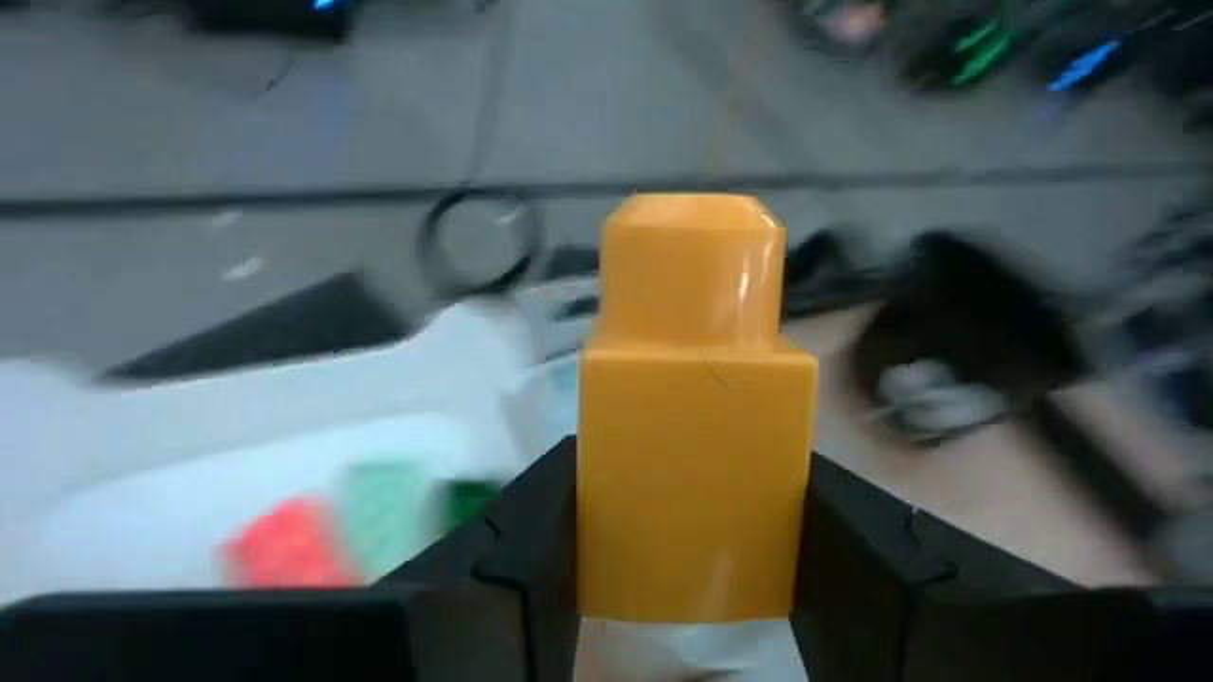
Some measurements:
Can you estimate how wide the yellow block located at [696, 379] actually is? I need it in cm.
Roughly 3.1 cm
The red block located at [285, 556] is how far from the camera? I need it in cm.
Roughly 24.0 cm
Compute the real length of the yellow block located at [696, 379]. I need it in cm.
Roughly 5.8 cm
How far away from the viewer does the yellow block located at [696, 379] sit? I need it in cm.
Roughly 8.0 cm
